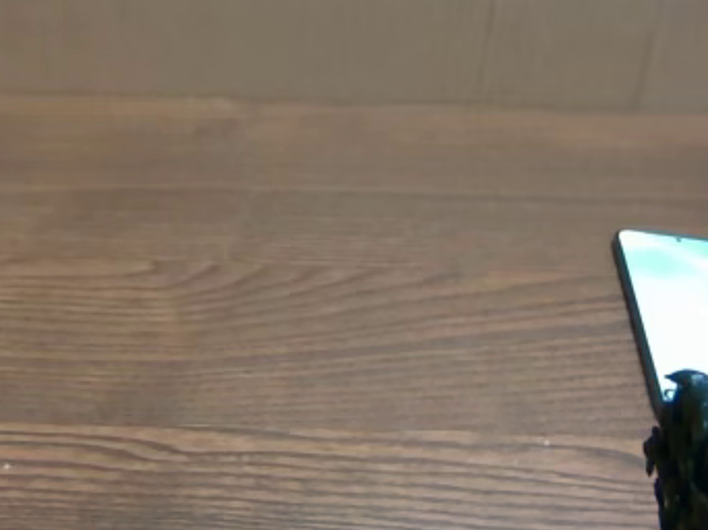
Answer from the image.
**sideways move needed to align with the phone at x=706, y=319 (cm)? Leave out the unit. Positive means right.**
21.8

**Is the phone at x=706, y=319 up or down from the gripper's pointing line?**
down

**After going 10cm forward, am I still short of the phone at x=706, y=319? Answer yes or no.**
yes

